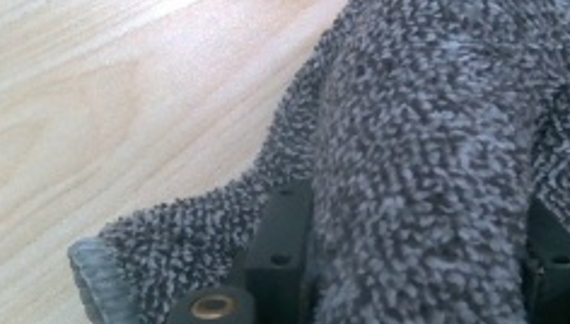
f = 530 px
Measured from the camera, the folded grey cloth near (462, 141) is 67 millimeters away.
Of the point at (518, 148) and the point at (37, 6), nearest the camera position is the point at (518, 148).
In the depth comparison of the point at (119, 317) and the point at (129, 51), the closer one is the point at (119, 317).
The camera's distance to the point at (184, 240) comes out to 101 millimeters.
